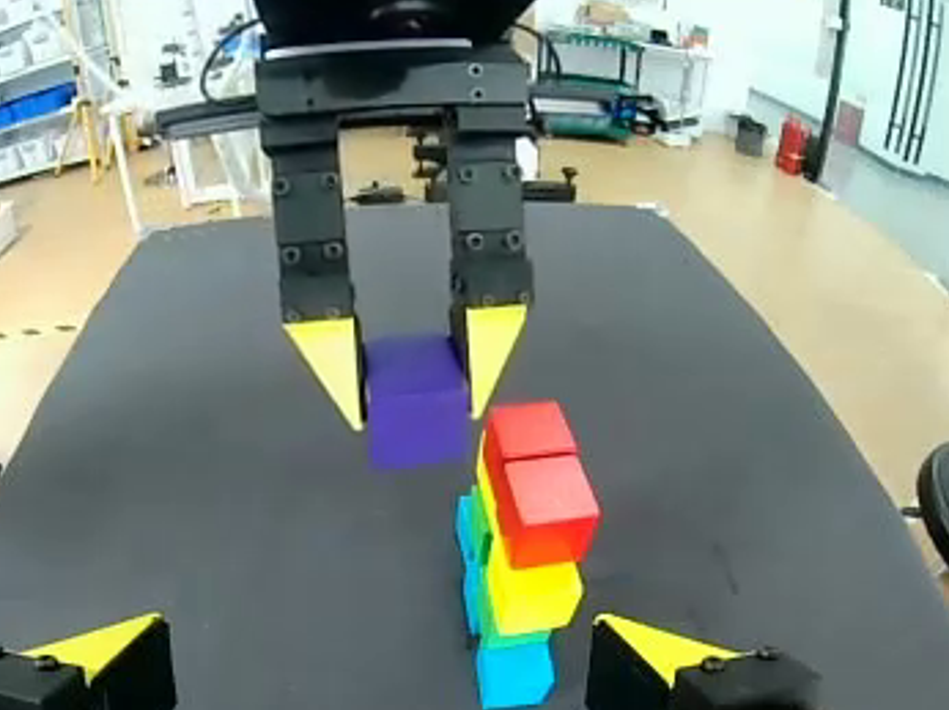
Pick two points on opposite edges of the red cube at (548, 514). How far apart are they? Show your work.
True span: about 3.9 cm
Edge pixels: (538, 459), (557, 562)
Span in pixels = sqrt((557 - 538)^2 + (562 - 459)^2) = 105 px
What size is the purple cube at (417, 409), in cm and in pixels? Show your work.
True span: about 4.1 cm
Edge pixels: (414, 338), (420, 464)
Span in pixels = sqrt((420 - 414)^2 + (464 - 338)^2) = 126 px
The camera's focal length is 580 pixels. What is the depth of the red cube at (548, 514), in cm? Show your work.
Depth = focal length * true span / span in pixels = 580 * 3.9 / 105 = 21.5 cm
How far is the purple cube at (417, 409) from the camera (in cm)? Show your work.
Depth = focal length * true span / span in pixels = 580 * 4.1 / 126 = 18.9 cm
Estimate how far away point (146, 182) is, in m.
3.167
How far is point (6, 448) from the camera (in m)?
1.497
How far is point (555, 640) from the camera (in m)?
0.280
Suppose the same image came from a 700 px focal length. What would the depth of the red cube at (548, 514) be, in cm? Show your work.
Depth = focal length * true span / span in pixels = 700 * 3.9 / 105 = 26.0 cm
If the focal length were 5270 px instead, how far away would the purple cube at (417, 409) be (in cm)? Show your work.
Depth = focal length * true span / span in pixels = 5270 * 4.1 / 126 = 171.5 cm
